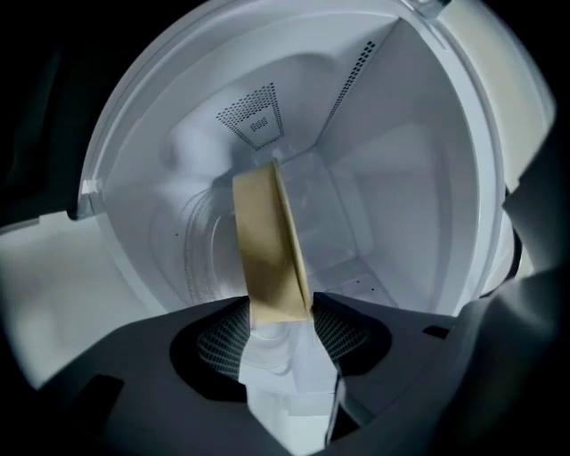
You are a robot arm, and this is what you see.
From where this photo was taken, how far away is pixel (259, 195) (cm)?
11.6 centimeters
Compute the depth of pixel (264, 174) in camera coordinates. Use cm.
12.0 centimeters
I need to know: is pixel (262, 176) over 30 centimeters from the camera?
No
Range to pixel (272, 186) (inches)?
4.6 inches
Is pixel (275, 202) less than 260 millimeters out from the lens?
Yes
